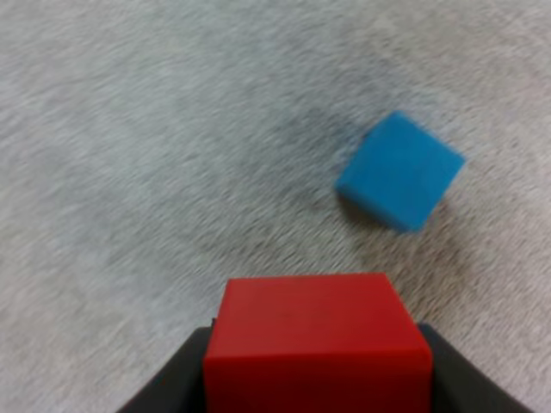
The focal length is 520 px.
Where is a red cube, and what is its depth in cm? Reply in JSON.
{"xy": [312, 343], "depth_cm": 9.3}
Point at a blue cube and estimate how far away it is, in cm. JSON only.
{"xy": [402, 169], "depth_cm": 23.1}
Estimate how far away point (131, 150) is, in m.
0.262
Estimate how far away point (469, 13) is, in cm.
27.8
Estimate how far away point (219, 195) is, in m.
0.265
